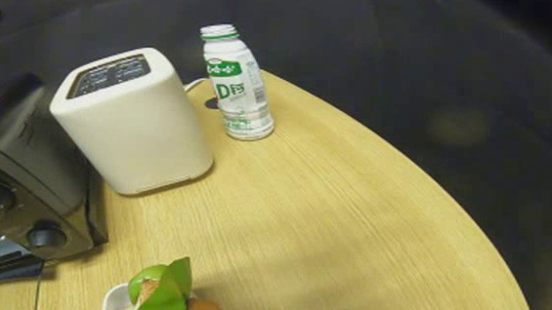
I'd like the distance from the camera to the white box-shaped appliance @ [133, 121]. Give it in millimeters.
The white box-shaped appliance @ [133, 121] sits about 263 mm away.
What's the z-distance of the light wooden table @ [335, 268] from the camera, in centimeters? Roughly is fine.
Estimated at 25 cm.
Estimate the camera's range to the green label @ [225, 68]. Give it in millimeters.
Roughly 346 mm from the viewpoint.
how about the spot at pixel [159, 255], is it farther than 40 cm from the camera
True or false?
False.
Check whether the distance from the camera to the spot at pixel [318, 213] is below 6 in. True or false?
False.
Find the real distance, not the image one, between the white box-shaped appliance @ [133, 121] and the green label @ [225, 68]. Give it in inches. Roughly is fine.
Looks like 5 in.
